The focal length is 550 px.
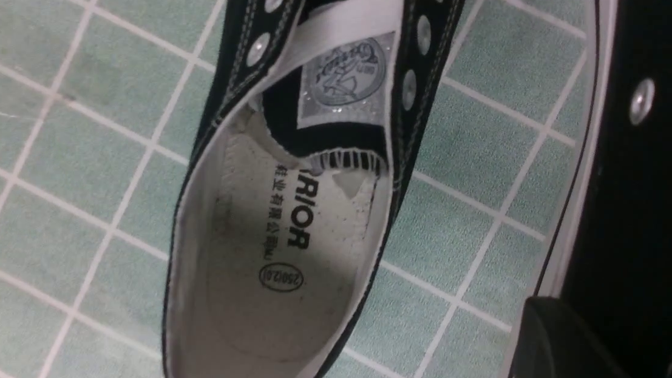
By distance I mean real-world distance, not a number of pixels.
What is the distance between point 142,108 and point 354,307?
13.1 centimetres

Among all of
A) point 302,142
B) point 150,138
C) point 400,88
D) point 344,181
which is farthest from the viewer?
point 150,138

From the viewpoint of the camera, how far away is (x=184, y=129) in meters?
0.233

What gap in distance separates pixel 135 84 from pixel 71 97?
28 millimetres

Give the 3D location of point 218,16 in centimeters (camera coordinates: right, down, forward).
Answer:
(-4.9, -7.1, 23.1)

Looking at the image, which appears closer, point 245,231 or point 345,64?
point 345,64

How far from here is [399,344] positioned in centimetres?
22.7

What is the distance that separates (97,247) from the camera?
0.777 ft

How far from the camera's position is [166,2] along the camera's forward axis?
233 millimetres

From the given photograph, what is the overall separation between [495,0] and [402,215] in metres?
0.095

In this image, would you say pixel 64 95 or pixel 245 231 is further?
pixel 64 95

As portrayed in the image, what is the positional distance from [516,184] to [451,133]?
3.4 cm

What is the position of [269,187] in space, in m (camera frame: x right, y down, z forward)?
(-0.025, -0.001, 0.209)

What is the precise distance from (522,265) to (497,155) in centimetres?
4.6

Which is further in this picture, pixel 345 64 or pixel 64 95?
pixel 64 95

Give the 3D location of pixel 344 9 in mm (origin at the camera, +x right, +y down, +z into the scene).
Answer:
(2, -48, 149)

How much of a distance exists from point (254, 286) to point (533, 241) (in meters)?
0.114

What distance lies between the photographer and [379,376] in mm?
228

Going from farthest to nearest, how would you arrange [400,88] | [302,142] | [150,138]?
[150,138] → [302,142] → [400,88]

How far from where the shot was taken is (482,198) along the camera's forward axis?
0.735 feet

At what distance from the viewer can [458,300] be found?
0.225 meters

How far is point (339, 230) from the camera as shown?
0.688 ft

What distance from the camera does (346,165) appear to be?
146 millimetres
